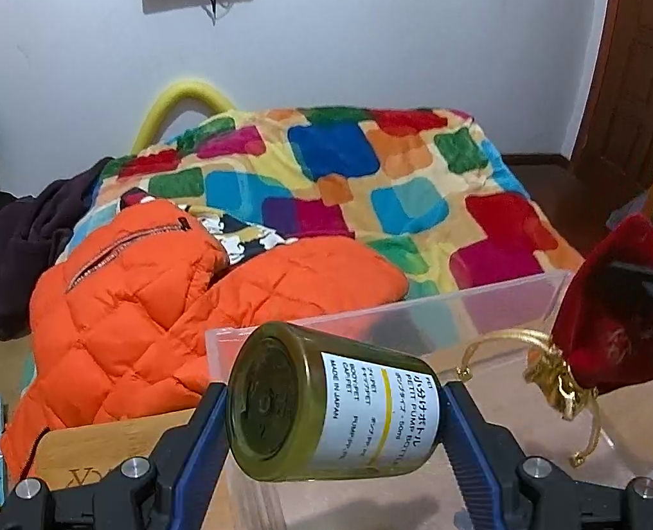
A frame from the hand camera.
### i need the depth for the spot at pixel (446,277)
58.4 cm.

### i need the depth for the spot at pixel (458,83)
171.2 cm.

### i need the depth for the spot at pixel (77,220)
66.0 cm.

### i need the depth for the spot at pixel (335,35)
141.7 cm.

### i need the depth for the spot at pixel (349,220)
68.8 cm.

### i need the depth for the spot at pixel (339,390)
8.4 cm.

